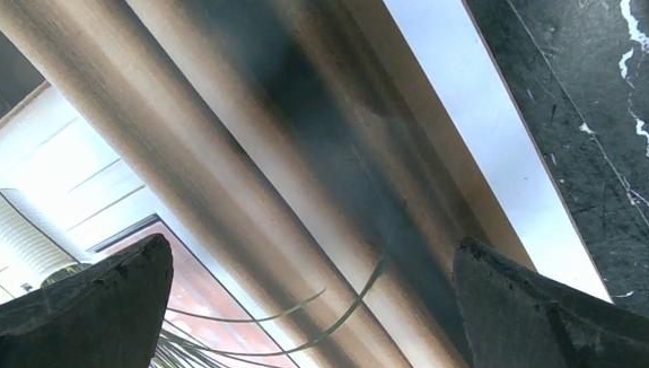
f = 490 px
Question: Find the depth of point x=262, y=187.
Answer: 6.7 in.

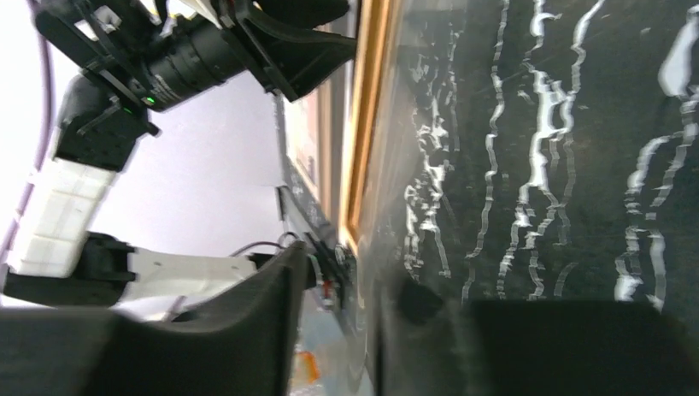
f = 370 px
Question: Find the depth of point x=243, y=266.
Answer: 25.0 in.

